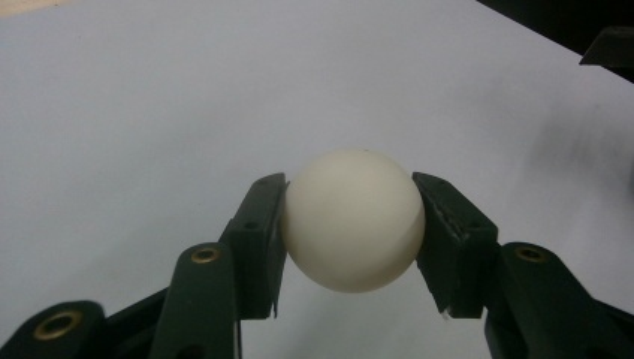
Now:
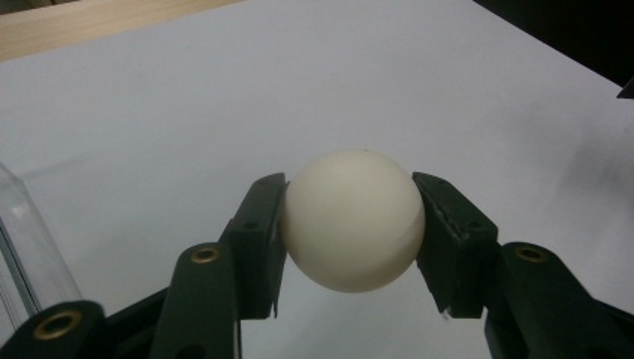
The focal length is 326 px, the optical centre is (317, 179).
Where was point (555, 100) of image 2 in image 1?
[518, 75]
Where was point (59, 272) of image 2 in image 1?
out of view
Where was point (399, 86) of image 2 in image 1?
[345, 65]
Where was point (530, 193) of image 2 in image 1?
[493, 178]
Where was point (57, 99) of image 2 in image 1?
out of view
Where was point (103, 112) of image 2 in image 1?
out of view
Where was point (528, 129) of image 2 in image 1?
[490, 106]
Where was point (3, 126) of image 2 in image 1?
out of view
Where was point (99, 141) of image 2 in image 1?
out of view
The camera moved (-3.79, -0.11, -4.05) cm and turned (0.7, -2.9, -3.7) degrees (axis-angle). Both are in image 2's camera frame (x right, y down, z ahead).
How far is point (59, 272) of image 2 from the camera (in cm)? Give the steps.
Same point in image 1: out of view, so can't triangulate
Depth by eye: about 18.1 cm
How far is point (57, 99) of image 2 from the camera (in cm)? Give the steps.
Same point in image 1: out of view, so can't triangulate
Depth by eye: about 24.6 cm
